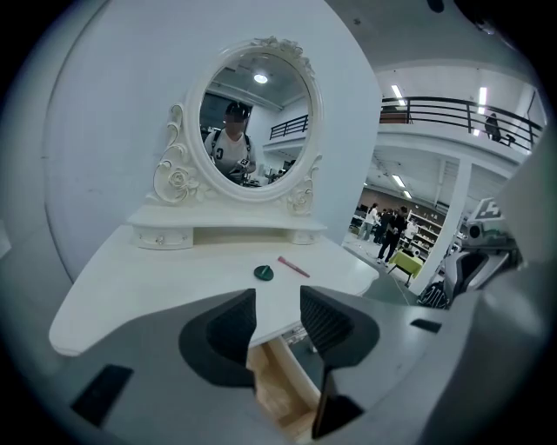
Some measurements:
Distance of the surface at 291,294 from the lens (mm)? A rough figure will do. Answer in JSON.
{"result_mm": 301}
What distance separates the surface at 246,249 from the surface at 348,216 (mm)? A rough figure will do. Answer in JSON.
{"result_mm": 882}
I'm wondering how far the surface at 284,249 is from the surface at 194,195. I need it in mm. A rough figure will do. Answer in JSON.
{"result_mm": 382}
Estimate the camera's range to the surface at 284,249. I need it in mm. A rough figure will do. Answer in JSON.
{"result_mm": 504}
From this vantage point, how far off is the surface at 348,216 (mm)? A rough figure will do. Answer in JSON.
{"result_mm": 981}
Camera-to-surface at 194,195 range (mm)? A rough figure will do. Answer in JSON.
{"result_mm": 406}
